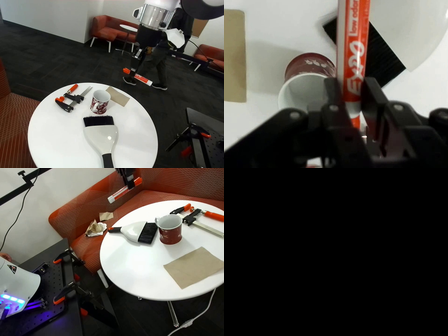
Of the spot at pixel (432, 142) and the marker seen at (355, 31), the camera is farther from the marker seen at (355, 31).
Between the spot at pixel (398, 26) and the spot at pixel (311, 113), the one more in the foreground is the spot at pixel (311, 113).
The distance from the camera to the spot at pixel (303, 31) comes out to 441 mm.
